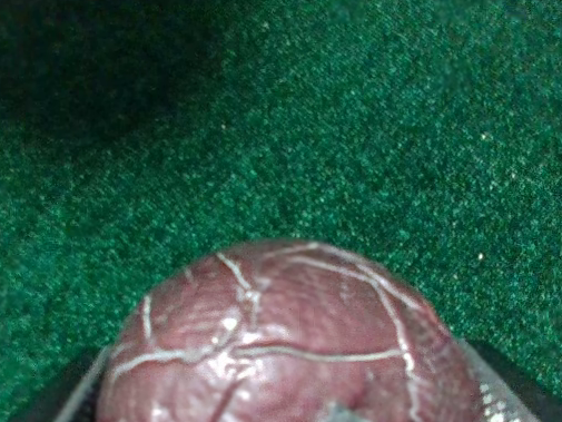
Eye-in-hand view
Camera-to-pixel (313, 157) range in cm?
15.3 centimetres.

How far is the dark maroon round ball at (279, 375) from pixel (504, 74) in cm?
10.8 centimetres.

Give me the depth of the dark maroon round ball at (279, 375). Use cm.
8.1 centimetres.

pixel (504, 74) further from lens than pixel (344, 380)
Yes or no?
Yes.

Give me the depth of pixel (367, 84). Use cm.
15.7 centimetres.

